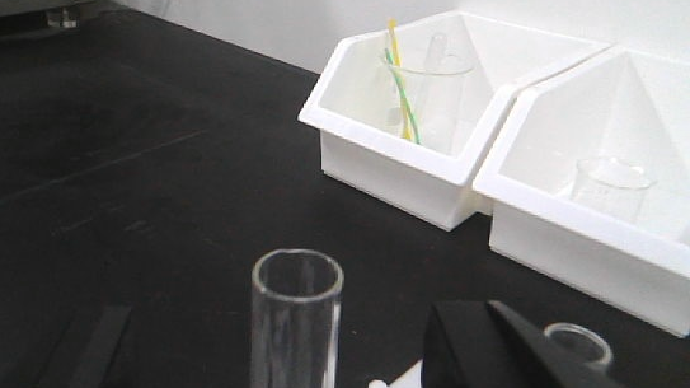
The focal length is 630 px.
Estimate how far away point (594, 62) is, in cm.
52.9
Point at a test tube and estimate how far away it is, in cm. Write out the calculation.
Location: (296, 281)
Opposite edges: (250, 376), (334, 378)
Span in the image = sqrt((334 - 250)^2 + (378 - 376)^2) = 84 px
Actual span ≈ 2.0 cm
Depth = focal length * actual span / span in the image = 630 * 2.0 / 84 = 15.0 cm
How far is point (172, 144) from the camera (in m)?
0.656
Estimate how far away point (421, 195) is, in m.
0.502
